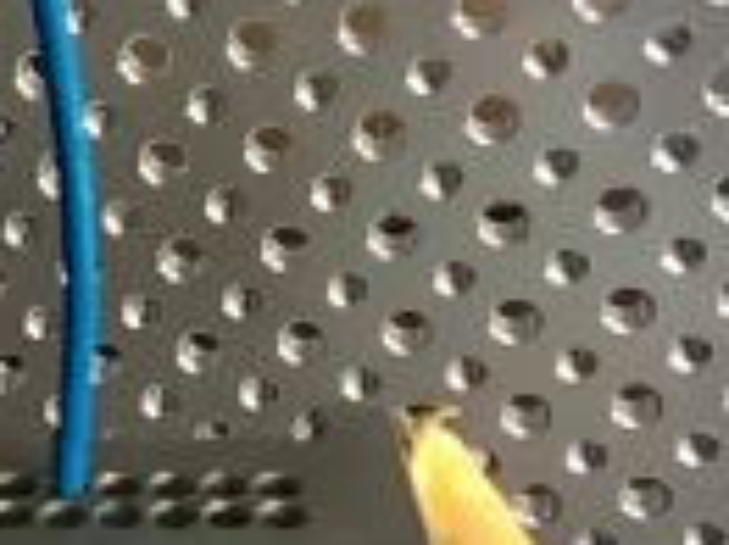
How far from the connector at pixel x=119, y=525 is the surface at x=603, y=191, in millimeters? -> 212 mm
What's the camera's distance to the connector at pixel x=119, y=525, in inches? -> 4.4 in
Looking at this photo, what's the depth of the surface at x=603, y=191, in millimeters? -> 312 mm
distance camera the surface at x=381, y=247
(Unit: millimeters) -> 319 mm
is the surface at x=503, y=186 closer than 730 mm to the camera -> Yes
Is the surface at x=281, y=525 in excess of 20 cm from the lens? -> No
